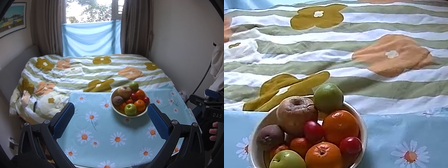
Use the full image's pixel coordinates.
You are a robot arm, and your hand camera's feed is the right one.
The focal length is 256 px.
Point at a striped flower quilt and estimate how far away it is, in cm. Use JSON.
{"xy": [327, 48], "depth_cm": 99.1}
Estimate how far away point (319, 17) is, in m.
1.16
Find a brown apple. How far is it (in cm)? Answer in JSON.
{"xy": [297, 114], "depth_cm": 40.0}
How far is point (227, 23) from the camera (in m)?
1.18
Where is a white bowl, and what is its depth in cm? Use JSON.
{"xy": [357, 164], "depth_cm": 36.6}
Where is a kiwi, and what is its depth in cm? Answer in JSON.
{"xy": [270, 135], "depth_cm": 38.2}
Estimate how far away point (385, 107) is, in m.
0.76
